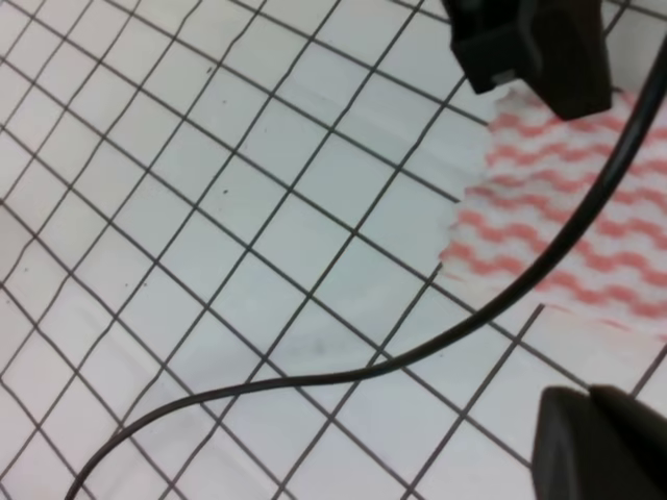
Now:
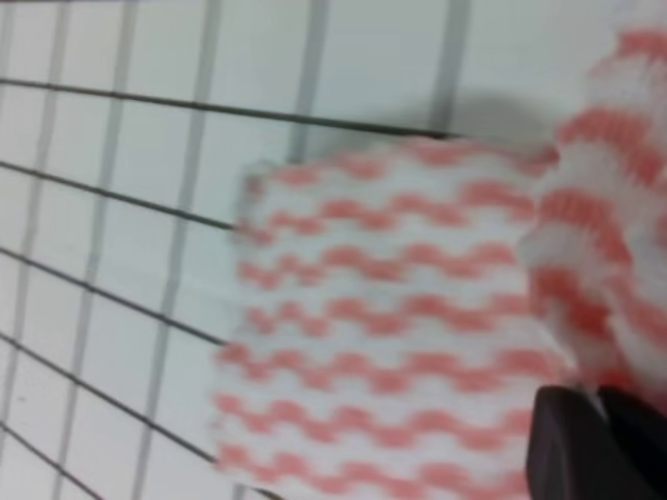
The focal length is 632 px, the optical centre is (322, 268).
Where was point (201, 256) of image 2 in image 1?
[441, 134]
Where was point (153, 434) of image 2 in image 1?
[353, 242]
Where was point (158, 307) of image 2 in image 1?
[389, 158]
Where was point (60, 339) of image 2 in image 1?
[284, 157]
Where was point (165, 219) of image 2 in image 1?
[417, 100]
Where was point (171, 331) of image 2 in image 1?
[395, 177]
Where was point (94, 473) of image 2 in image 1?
[283, 258]
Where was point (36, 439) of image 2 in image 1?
[231, 223]
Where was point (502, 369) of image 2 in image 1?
out of view
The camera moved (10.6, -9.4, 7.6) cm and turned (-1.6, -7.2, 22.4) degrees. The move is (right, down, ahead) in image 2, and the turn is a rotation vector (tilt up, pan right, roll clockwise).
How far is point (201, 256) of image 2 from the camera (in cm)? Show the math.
Same point in image 1: (441, 134)
Lens distortion: small
With the camera's turn undone = (441, 134) rotated by (1.6, 7.2, -22.4) degrees = (458, 60)
Shift in x = 458 - 201 = 257 px
Pixels from centre = 458 - 322 = 136 px
Depth = (focal length * move right - pixels from centre * move ahead) / shift = (632 * 10.6 - 136 * 7.6) / 257 = (6699.2 - 1033.6) / 257 = 5665.6 / 257 = 22.0 cm
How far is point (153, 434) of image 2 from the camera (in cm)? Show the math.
Same point in image 1: (353, 242)
Lens distortion: small
With the camera's turn undone = (353, 242) rotated by (1.6, 7.2, -22.4) degrees = (416, 199)
Shift in x = 416 - 153 = 263 px
Pixels from centre = 416 - 322 = 94 px
Depth = (focal length * move right - pixels from centre * move ahead) / shift = (632 * 10.6 - 94 * 7.6) / 263 = (6699.2 - 714.4) / 263 = 5984.8 / 263 = 22.8 cm
